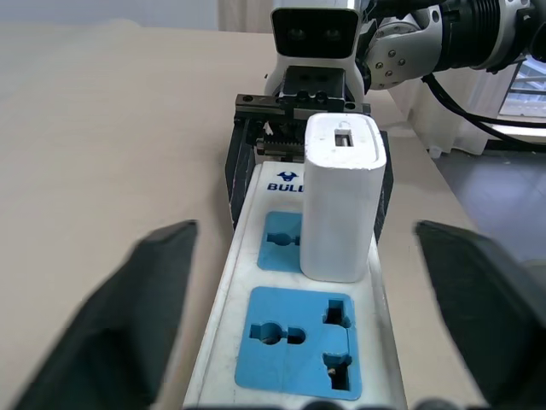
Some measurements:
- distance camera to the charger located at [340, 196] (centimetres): 10
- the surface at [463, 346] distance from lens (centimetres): 8
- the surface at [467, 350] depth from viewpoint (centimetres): 8
